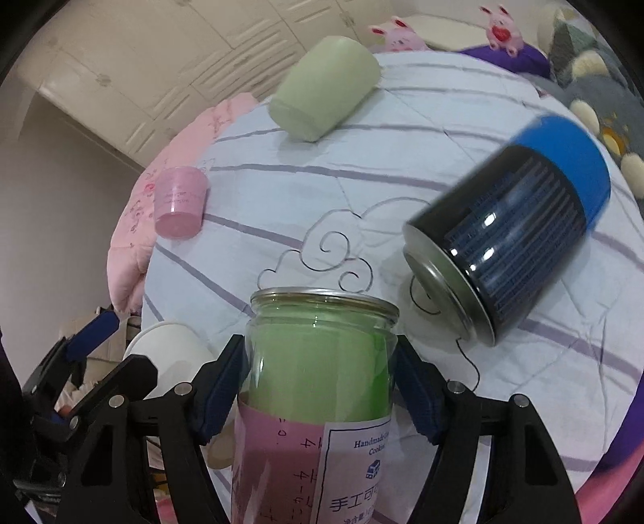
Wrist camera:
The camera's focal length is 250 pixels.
From the camera, how far is the round striped table @ (403,169)?
a. 11 centimetres
b. 16 centimetres
c. 7 centimetres
Answer: b
What's the distance to point (298,325) from the camera position?
a. 16 centimetres
b. 31 centimetres
c. 9 centimetres
Answer: c
I wonder if the blue-and-black can @ (519,234) is further away from the camera than point (182,140).
a. No
b. Yes
Answer: a
Of the two, point (507,200) and point (500,365), which is closest to the camera?
a. point (507,200)
b. point (500,365)
Answer: a
depth of point (221,401)
a. 14 centimetres
b. 27 centimetres
c. 49 centimetres
d. 8 centimetres
Answer: d
